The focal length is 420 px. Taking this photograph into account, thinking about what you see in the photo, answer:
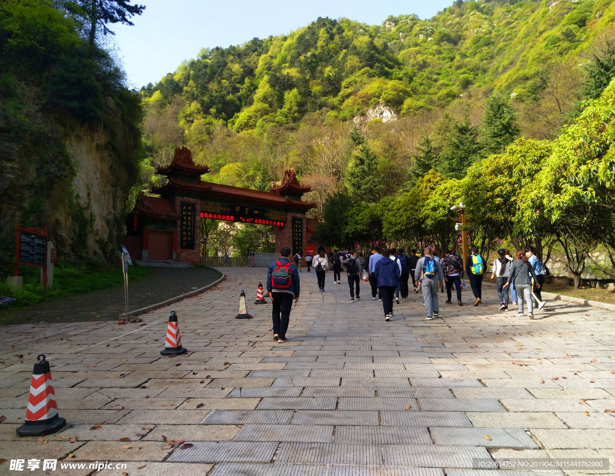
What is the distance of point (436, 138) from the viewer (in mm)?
45812

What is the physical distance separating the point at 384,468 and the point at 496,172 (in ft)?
62.0

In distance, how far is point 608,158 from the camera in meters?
10.3

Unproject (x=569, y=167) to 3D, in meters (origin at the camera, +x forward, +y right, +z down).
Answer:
(11.45, 7.08, -1.92)

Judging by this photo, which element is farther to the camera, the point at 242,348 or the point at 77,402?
the point at 242,348

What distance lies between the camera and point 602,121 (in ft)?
35.8

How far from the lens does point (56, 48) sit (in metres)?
18.0

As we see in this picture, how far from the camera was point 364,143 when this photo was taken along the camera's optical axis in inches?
1863

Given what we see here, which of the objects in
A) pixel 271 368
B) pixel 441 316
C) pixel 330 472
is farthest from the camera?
pixel 441 316

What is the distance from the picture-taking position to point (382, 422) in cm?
381

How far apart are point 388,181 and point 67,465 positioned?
45.5m

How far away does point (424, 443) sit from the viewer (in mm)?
3363

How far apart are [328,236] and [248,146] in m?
29.0

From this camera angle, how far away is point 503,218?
62.0 ft

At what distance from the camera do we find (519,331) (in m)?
8.21

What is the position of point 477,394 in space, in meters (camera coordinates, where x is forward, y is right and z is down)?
(4.55, 1.83, 1.68)

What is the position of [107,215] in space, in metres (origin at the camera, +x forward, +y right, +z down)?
(21.92, -10.33, -1.18)

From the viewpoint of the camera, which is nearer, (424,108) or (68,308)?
(68,308)

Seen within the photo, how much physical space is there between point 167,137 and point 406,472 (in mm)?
65531

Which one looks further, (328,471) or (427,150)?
(427,150)

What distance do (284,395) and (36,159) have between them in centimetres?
1517

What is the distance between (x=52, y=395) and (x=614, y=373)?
6324 millimetres

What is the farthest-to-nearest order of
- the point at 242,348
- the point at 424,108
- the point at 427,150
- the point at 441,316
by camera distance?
1. the point at 424,108
2. the point at 427,150
3. the point at 441,316
4. the point at 242,348
